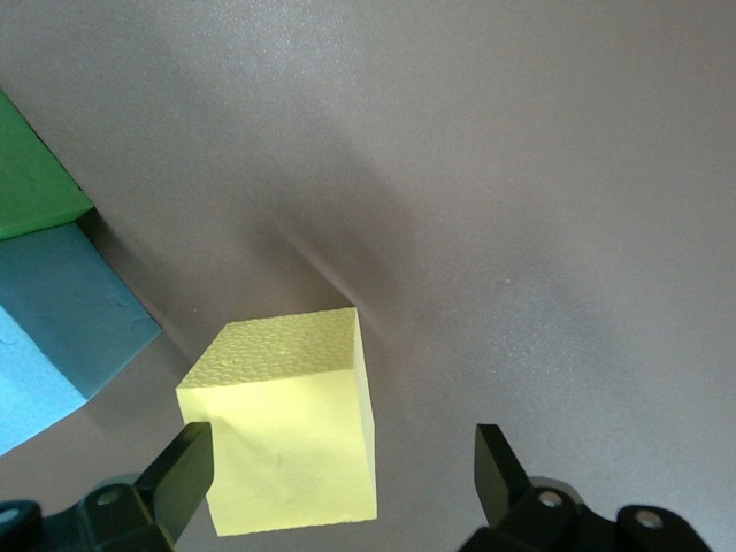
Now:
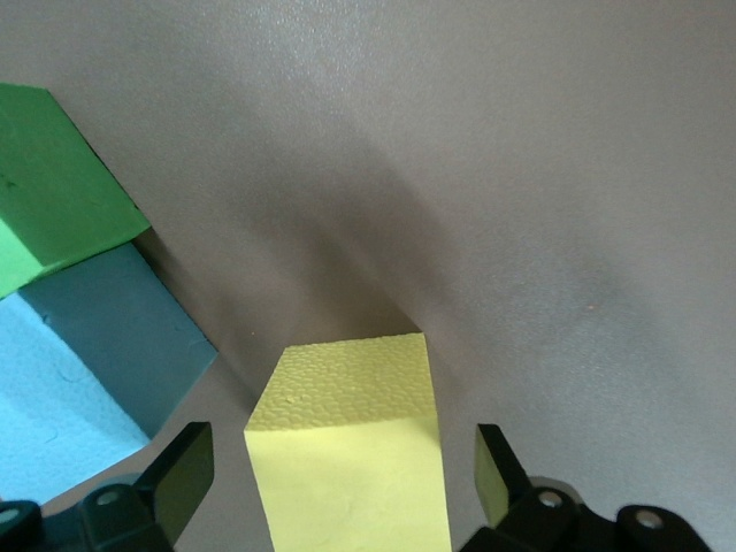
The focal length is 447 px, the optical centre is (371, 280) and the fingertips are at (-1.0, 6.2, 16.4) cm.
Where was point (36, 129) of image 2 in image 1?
out of view
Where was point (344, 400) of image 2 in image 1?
[272, 361]
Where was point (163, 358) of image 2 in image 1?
[104, 328]
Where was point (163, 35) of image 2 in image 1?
[104, 24]
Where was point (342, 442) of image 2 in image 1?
[267, 396]
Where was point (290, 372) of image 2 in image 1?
[227, 342]
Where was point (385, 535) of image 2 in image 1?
[312, 486]
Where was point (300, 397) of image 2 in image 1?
[233, 361]
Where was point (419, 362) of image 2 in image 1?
[346, 330]
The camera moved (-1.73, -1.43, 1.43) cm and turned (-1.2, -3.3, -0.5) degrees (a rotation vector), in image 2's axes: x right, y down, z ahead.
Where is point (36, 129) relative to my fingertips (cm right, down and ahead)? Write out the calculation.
Same point in image 1: out of view, so can't triangulate
Depth: about 14.5 cm
Right of the camera: about -11.0 cm
Down from the camera: about -5.0 cm
Offset = (right, down, depth) - fingertips = (-11.0, -5.0, 14.5) - (-1.0, 6.2, 16.4) = (-10.0, -11.2, -1.9) cm
Would the fingertips close on that exact spot? no
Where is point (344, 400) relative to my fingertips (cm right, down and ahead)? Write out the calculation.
Same point in image 1: (272, 361)
Lens distortion: small
Corrected for the turn = (272, 361) rotated by (1.2, 3.3, 0.5) degrees = (298, 350)
Shift in y = 350 - 400 = -50 px
Pixels from centre = 350 - 280 = 70 px
Depth = (focal length * move down - pixels from centre * move ahead) / shift = (447 * (-1.43) - 70 * 1.43) / (-50) = (-639.21 - 100.1) / (-50) = -739.31 / (-50) = 14.8 cm
Right of the camera = (x - centre x) * depth / focal length = (344 - 371) * 14.8 / 447 = -0.9 cm
Down from the camera = (y - centre y) * depth / focal length = (400 - 280) * 14.8 / 447 = 4.0 cm
Offset = (right, down, depth) - fingertips = (-0.9, 4.0, 14.8) - (-1.0, 6.2, 16.4) = (0.1, -2.2, -1.6) cm
Would the fingertips close on that exact spot? no
